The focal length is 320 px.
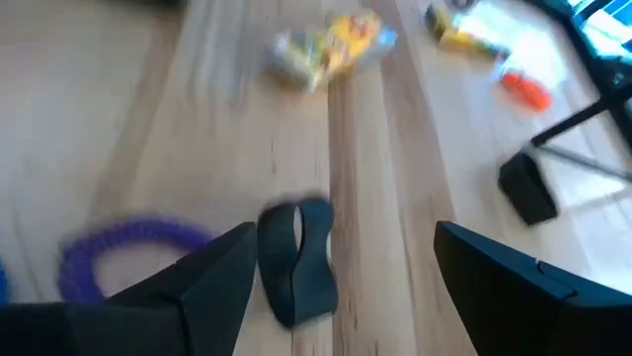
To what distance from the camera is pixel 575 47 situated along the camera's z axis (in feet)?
1.564

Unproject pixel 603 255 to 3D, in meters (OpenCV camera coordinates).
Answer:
(0.230, 0.063, 0.259)

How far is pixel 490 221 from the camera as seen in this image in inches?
8.47

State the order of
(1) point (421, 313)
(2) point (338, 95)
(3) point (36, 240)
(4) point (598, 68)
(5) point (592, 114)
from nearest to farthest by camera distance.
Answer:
(3) point (36, 240)
(1) point (421, 313)
(2) point (338, 95)
(5) point (592, 114)
(4) point (598, 68)

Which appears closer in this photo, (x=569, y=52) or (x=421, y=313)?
(x=421, y=313)

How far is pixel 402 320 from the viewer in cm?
15.3

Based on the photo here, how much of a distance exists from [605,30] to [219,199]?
648 mm

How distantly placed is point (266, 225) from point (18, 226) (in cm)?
8.3

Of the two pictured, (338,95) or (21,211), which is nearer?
(21,211)

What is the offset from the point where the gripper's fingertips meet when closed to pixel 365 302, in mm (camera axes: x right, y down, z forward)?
(10, 39, 40)

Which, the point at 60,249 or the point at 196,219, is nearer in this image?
the point at 60,249

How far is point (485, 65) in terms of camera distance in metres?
0.321

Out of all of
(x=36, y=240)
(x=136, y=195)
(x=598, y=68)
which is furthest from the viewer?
(x=598, y=68)

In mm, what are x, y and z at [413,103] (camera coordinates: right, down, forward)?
(67, -56, 237)

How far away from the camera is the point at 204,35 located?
0.179 metres

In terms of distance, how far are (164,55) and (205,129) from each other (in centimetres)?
4.6

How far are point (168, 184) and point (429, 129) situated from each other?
0.578 feet

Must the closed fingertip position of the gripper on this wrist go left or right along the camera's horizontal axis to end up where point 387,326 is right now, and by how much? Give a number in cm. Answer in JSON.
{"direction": "right", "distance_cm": 2.0}

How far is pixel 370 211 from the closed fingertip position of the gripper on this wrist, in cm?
6.7

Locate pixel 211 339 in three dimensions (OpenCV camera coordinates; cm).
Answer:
(-2.5, 3.6, 7.1)

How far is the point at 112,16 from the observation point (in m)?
0.158

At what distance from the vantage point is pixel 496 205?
226mm

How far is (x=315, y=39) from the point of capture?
181 mm

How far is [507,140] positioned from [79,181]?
29.6cm

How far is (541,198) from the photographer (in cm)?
22.3

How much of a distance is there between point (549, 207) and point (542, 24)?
393 mm

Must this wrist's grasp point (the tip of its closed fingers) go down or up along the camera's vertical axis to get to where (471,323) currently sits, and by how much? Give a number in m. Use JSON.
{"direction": "down", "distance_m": 0.021}
